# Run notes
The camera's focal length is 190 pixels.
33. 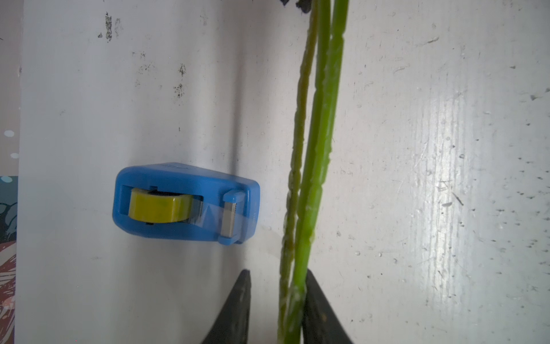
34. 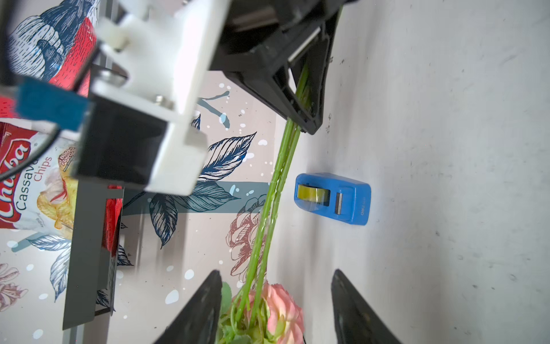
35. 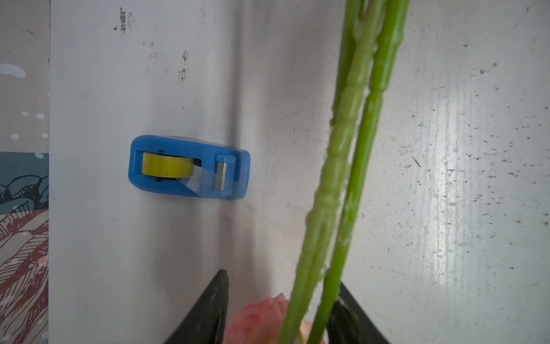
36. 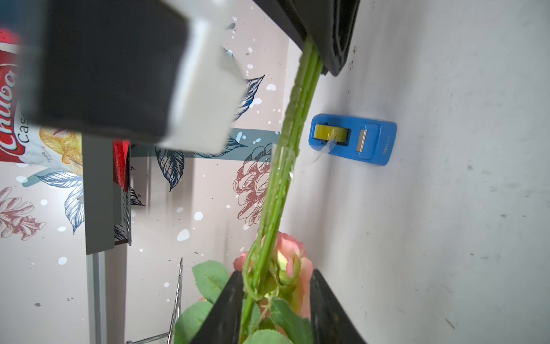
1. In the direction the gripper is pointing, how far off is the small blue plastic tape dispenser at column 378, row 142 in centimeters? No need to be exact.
Measured along the approach axis, the fingertips are short of the small blue plastic tape dispenser at column 378, row 142 by 16 centimetres.
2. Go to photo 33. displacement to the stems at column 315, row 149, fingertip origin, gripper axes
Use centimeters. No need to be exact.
Relative to the jaws and in their own frame, the stems at column 315, row 149 is 2 centimetres to the right, 6 centimetres up and 1 centimetre forward.
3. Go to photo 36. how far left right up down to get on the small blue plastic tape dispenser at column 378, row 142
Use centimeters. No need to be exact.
Depth aside, aligning with the small blue plastic tape dispenser at column 378, row 142 needs a move of 12 centimetres to the right and 1 centimetre up.
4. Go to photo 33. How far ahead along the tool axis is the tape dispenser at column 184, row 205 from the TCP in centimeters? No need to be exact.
The gripper's remaining advance to be level with the tape dispenser at column 184, row 205 is 6 centimetres.
